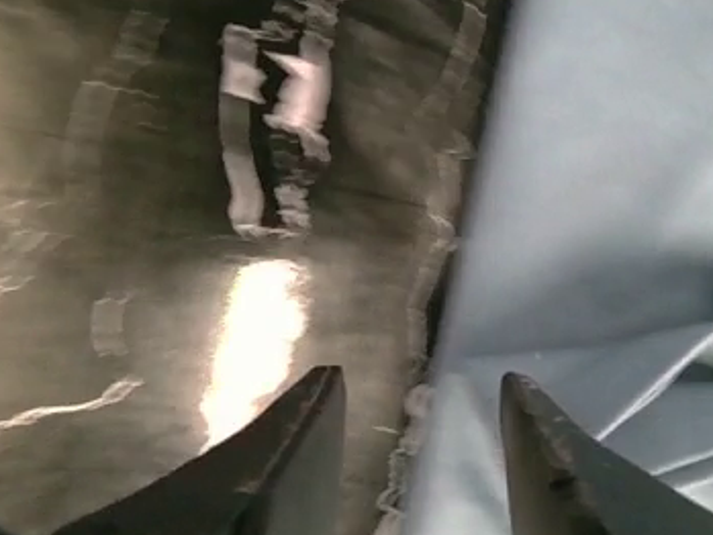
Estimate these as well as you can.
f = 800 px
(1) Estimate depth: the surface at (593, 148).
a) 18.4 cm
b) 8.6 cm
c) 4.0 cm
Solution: a
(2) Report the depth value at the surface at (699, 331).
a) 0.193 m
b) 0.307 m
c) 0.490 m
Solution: a
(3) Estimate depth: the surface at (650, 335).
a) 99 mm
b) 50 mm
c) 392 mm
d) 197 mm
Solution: d
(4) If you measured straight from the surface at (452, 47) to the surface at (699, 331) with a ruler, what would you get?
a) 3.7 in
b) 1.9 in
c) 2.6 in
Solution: a
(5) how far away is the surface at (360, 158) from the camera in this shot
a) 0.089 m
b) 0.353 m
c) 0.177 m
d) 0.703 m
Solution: c
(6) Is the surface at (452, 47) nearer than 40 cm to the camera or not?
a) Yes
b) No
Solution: a
